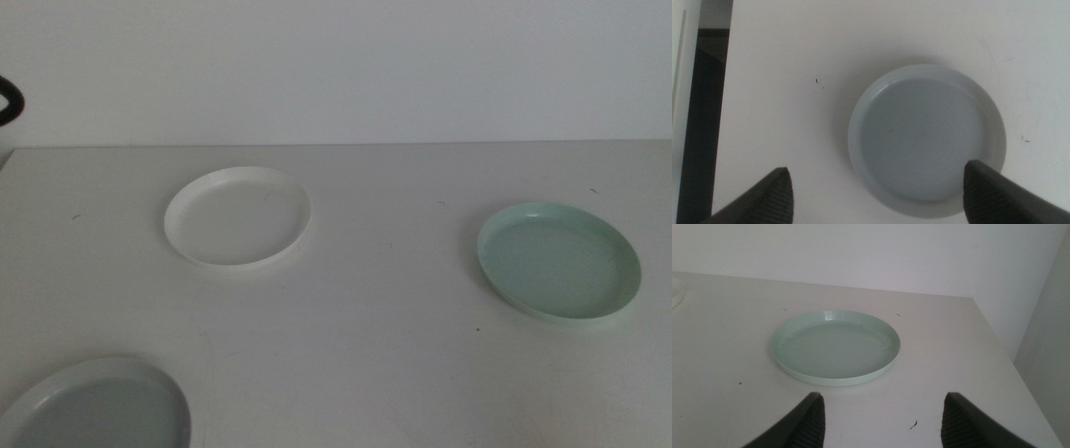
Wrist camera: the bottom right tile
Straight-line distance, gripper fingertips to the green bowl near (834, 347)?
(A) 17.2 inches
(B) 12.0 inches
(B) 12.0 inches
